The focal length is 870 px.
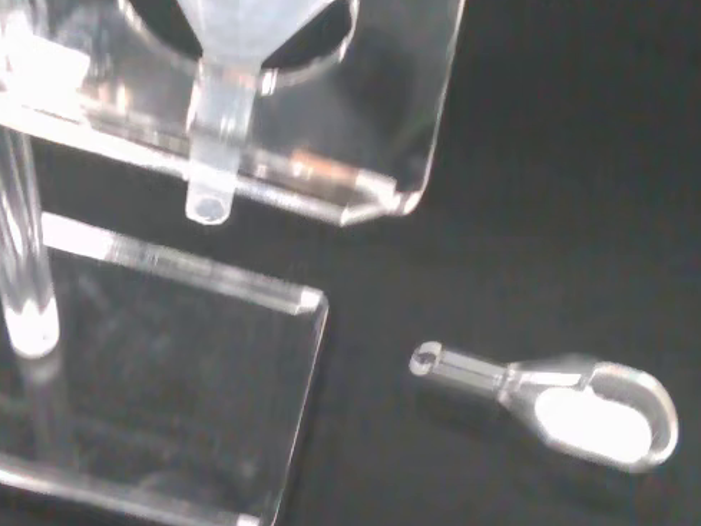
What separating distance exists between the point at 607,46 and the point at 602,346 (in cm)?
18.0

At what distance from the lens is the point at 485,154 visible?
409 mm

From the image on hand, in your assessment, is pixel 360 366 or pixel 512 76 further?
pixel 512 76

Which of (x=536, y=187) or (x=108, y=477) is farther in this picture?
(x=536, y=187)

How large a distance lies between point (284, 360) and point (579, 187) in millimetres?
170

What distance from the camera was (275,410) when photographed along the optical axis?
324 millimetres

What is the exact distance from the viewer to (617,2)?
1.589 ft

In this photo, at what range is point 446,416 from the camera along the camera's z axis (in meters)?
0.338

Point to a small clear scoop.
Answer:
(571, 406)

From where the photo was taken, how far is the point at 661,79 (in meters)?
0.461

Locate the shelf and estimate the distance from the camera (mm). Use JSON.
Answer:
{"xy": [404, 88], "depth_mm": 170}

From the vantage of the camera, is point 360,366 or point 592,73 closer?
point 360,366

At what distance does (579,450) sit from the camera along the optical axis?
0.340 meters

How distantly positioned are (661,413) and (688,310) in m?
0.063

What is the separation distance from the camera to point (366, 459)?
0.322m

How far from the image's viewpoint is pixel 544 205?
0.401m

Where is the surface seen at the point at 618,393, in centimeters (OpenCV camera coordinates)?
(10.5, 5.1, 34.5)

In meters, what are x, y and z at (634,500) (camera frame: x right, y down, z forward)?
(0.108, 0.091, 0.337)

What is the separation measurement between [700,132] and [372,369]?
22.7cm
